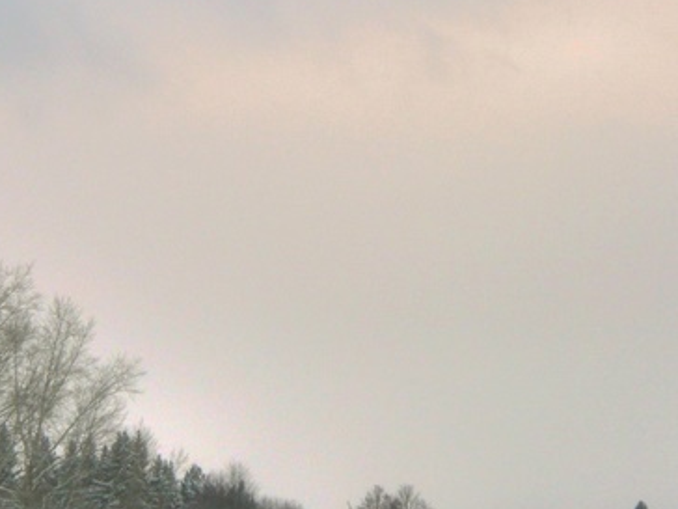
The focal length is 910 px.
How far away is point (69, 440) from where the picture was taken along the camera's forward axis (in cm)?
4235

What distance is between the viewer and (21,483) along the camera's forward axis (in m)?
39.3

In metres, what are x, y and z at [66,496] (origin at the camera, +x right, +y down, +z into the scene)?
(-12.96, 11.58, 44.14)

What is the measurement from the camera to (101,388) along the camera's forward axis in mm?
42160

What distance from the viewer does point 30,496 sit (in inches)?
1559

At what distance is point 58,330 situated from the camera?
4152 cm

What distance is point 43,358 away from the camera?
1613 inches

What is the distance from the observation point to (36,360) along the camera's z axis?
133 ft

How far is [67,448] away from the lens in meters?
42.8

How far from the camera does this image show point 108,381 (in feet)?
139
